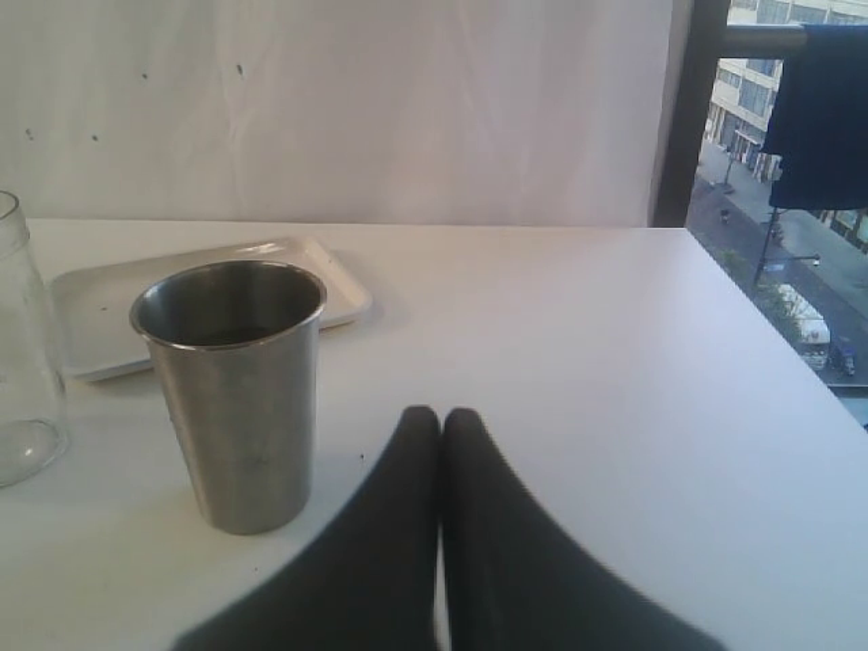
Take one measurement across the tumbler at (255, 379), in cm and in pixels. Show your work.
Actual size ~ 14.0 cm
Edges: (212, 264), (303, 506)
Apparent size = sqrt((303 - 212)**2 + (506 - 264)**2) = 259 px
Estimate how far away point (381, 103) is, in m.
0.699
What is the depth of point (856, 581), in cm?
33.5
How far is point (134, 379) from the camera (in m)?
0.481
